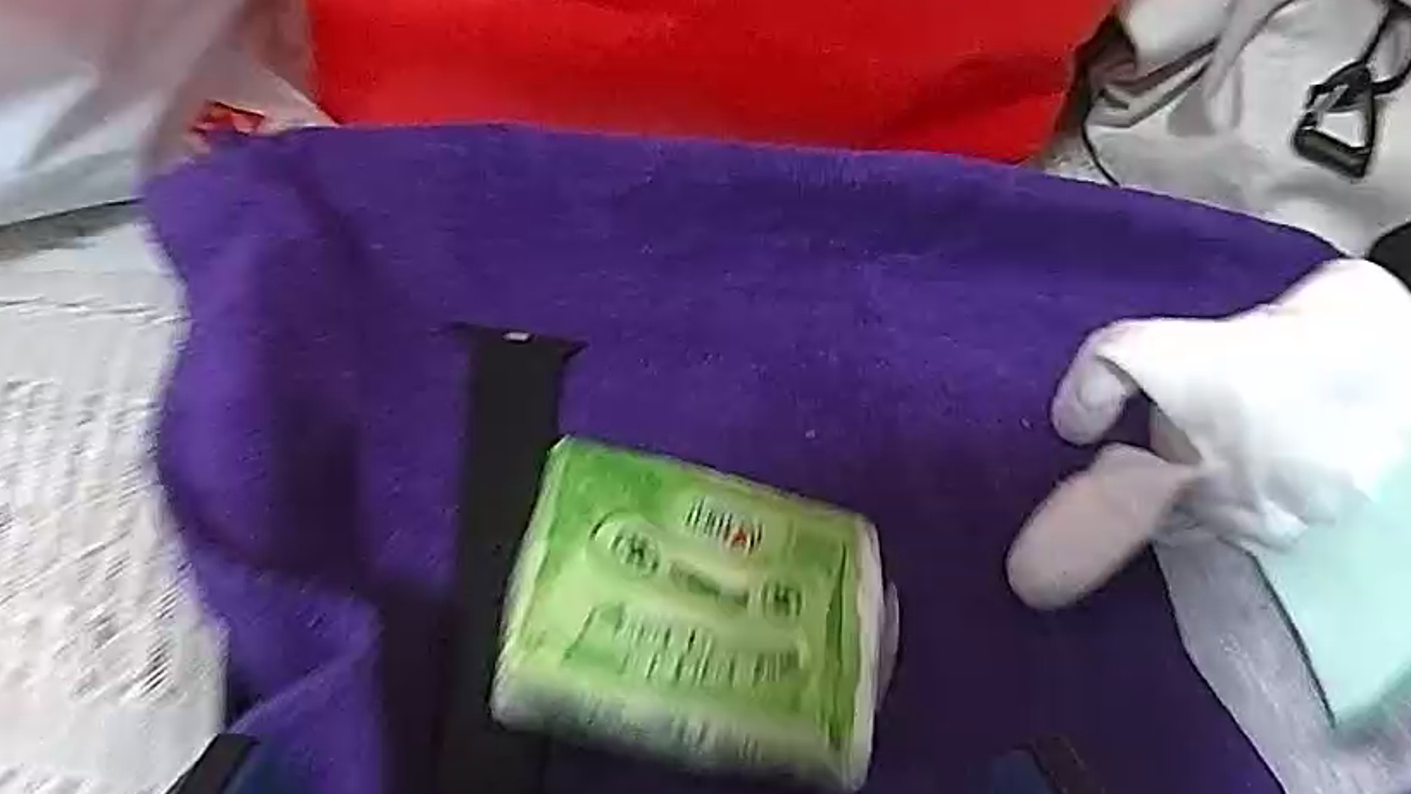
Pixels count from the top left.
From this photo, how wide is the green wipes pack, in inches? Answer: 3.0
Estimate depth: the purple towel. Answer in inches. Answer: 11.0
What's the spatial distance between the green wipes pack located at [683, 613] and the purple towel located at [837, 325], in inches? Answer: 4.5
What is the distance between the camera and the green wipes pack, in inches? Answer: 7.7
